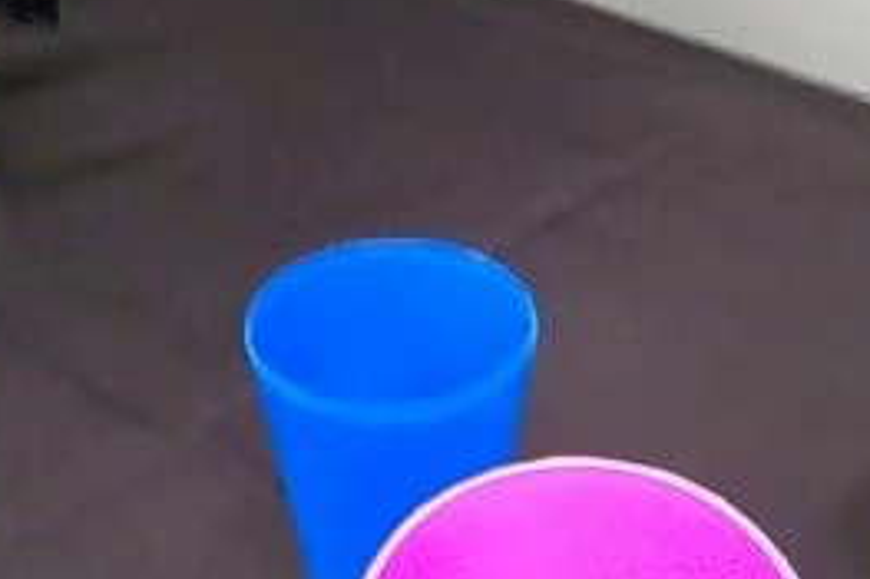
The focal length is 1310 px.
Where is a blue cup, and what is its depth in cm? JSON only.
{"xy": [391, 349], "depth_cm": 32.2}
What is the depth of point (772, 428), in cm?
38.3
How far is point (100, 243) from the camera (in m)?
0.461
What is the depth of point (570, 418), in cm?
38.6
